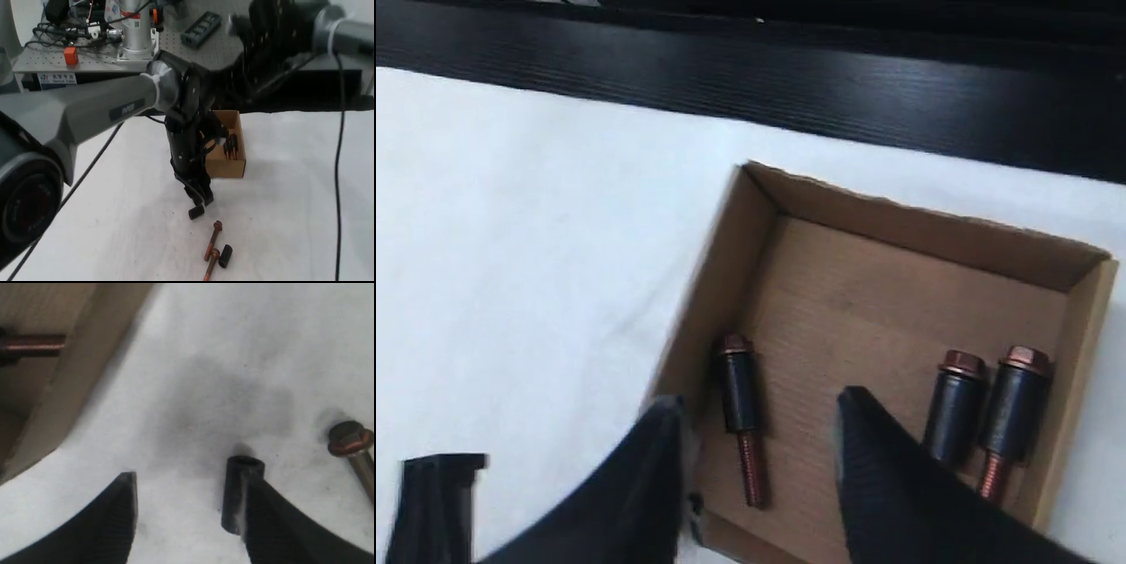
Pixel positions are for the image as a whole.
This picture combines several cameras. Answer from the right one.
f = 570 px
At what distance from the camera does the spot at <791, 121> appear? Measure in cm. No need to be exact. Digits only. 28
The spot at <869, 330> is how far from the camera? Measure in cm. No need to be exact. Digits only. 24
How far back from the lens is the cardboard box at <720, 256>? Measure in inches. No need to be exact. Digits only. 9
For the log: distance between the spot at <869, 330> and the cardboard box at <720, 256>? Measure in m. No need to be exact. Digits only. 0.07
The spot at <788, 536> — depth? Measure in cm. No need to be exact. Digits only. 23
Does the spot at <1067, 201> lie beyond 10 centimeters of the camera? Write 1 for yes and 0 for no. 1
